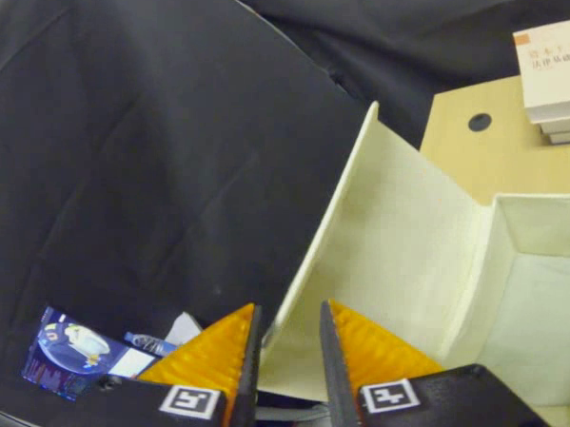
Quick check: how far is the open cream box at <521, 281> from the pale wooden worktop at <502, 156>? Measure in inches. 11.7
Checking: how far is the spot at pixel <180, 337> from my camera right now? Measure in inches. 34.1
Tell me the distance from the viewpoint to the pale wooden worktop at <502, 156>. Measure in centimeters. 48.7
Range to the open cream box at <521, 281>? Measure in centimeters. 33.2
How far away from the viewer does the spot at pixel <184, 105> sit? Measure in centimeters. 73.9
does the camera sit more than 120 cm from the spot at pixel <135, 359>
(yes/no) no
